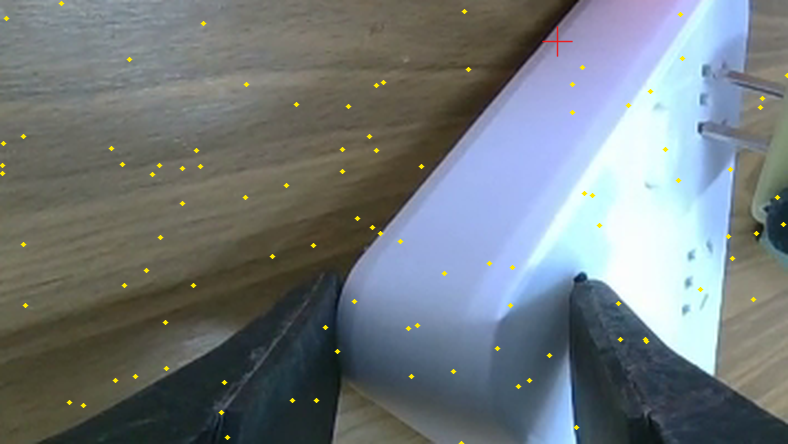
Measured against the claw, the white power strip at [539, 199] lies right.
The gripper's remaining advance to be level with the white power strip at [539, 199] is 1 centimeter.
